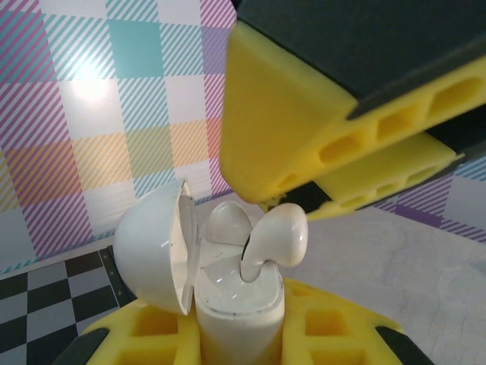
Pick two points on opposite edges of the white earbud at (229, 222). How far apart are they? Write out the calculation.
True size ~ 1.2 cm
Opposite edges: (227, 243), (231, 202)
Size in the image = sqrt((231 - 227)**2 + (243 - 202)**2) = 41 px
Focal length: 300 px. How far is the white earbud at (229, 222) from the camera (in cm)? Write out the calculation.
Distance = focal length * true size / size in the image = 300 * 1.2 / 41 = 8.8 cm
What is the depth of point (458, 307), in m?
0.35
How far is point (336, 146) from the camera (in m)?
0.07
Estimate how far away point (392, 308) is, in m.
0.35
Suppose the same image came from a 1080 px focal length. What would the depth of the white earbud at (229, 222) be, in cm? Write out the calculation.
Distance = focal length * true size / size in the image = 1080 * 1.2 / 41 = 31.6 cm
